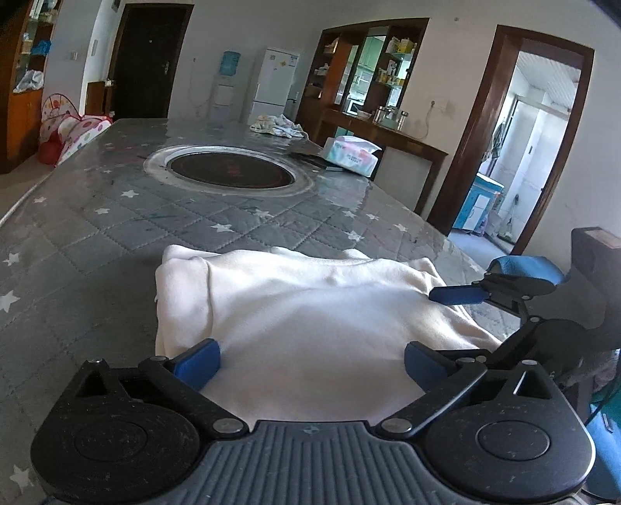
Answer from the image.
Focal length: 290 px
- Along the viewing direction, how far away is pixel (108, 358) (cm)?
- 13.9 cm
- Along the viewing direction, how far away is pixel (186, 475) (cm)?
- 4.1 cm
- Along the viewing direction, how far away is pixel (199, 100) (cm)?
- 350.0 cm
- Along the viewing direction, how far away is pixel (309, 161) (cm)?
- 65.6 cm
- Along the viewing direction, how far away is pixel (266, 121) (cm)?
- 91.8 cm
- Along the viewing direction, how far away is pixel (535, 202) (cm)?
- 304.1 cm
